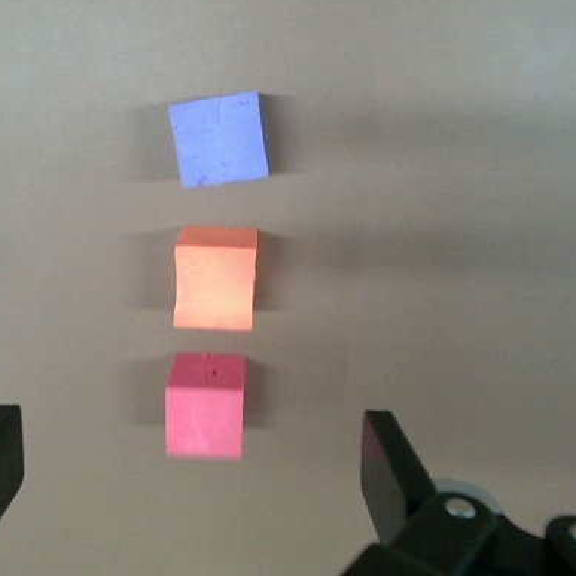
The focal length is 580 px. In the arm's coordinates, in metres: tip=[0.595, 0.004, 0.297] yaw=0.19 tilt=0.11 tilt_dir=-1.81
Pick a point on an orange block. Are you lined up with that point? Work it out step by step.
Orange block: at (216, 277)
Where the gripper would land: (231, 242)
Offset right in the picture ≈ -0.011 m
Offset up in the picture ≈ -0.024 m
Picture right, in the arm's axes = (cos(yaw), sin(yaw)) = (cos(0.19), sin(0.19)) = (0.982, 0.189)
Picture up, in the arm's axes = (-sin(yaw), cos(yaw)) = (-0.189, 0.982)
Move = offset right × picture right + offset up × picture up = -0.011 × (0.982, 0.189) + (-0.024) × (-0.189, 0.982) = (-0.006, -0.026) m
Target = tip + move = (0.595, 0.004) + (-0.006, -0.026) = (0.589, -0.022) m
Distance to move = √((-0.006)² + (-0.026)²) = 0.027 m
Lined up (within 0.02 m)? 0.027 ≥ 0.02, so no
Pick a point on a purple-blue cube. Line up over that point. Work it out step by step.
Purple-blue cube: at (219, 139)
Where the gripper would land: (231, 242)
Offset right in the picture ≈ -0.006 m
Offset up in the picture ≈ 0.075 m
Picture right, in the arm's axes = (cos(yaw), sin(yaw)) = (cos(0.19), sin(0.19)) = (0.982, 0.189)
Picture up, in the arm's axes = (-sin(yaw), cos(yaw)) = (-0.189, 0.982)
Move = offset right × picture right + offset up × picture up = -0.006 × (0.982, 0.189) + 0.075 × (-0.189, 0.982) = (-0.020, 0.073) m
Target = tip + move = (0.595, 0.004) + (-0.020, 0.073) = (0.575, 0.077) m
Distance to move = √((-0.020)² + 0.073²) = 0.076 m
Lined up before moving (within 0.02 m)? 0.076 ≥ 0.02, so no
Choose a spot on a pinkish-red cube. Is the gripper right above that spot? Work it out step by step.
Pinkish-red cube: at (204, 407)
Where the gripper would land: (231, 242)
Offset right in the picture ≈ -0.023 m
Offset up in the picture ≈ -0.130 m
Picture right, in the arm's axes = (cos(yaw), sin(yaw)) = (cos(0.19), sin(0.19)) = (0.982, 0.189)
Picture up, in the arm's axes = (-sin(yaw), cos(yaw)) = (-0.189, 0.982)
Move = offset right × picture right + offset up × picture up = -0.023 × (0.982, 0.189) + (-0.130) × (-0.189, 0.982) = (0.002, -0.132) m
Target = tip + move = (0.595, 0.004) + (0.002, -0.132) = (0.597, -0.128) m
Distance to move = √(0.002² + (-0.132)²) = 0.132 m
Lined up (within 0.02 m)? 0.132 ≥ 0.02, so no
